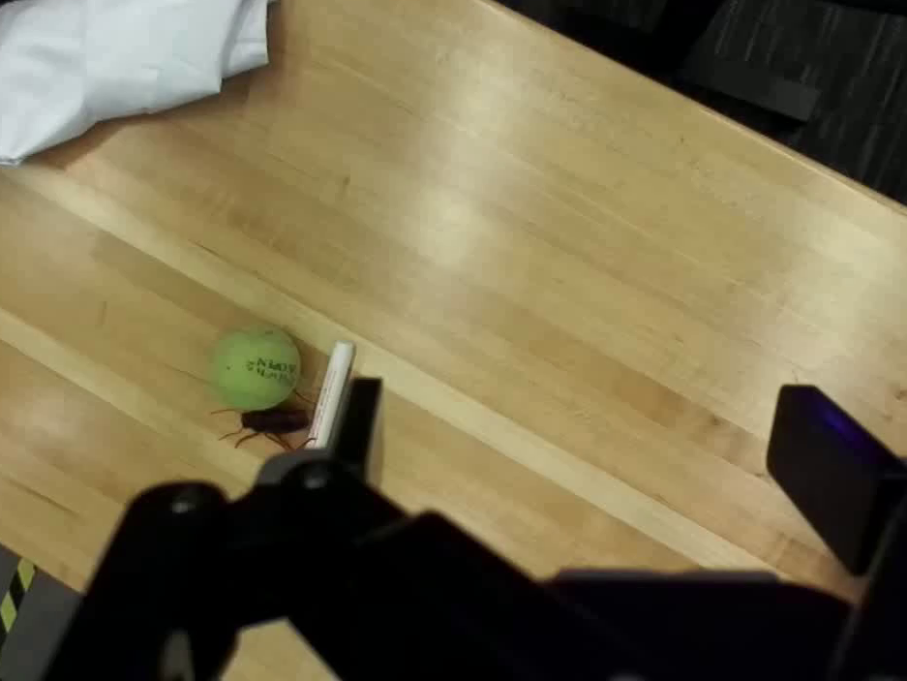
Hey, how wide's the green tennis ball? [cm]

6.1

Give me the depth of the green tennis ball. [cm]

49.6

